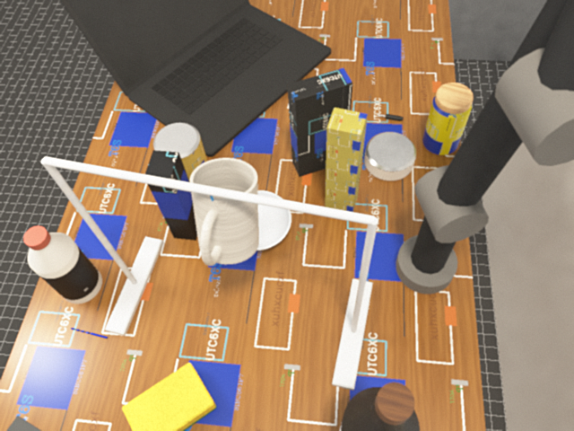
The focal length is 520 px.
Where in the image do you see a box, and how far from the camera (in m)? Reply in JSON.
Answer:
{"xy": [315, 117], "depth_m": 0.784}

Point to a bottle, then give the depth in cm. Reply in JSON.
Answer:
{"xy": [62, 265], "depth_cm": 70.7}

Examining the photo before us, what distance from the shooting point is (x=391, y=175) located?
2.852ft

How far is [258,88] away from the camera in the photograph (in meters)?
1.000

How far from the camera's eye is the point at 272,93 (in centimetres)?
99.1

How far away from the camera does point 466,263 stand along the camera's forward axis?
80.1 cm

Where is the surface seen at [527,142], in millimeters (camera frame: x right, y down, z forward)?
(195, -59, 420)

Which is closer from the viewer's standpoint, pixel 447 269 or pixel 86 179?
pixel 447 269

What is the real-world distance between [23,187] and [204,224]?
4.870 ft

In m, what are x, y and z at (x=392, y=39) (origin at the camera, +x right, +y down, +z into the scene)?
(0.217, -0.362, 1.069)

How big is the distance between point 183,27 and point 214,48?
7.4cm

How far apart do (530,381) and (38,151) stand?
66.43 inches

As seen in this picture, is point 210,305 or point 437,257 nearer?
point 437,257

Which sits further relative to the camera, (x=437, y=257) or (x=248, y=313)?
(x=248, y=313)

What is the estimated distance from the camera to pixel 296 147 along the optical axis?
840 millimetres

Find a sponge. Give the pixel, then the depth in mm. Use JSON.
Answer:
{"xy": [170, 403], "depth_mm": 687}

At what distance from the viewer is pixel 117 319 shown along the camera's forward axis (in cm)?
76.9

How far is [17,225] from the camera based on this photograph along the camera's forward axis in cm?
167.6

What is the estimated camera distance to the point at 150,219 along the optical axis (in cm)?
87.1

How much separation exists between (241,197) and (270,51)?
63.8 cm
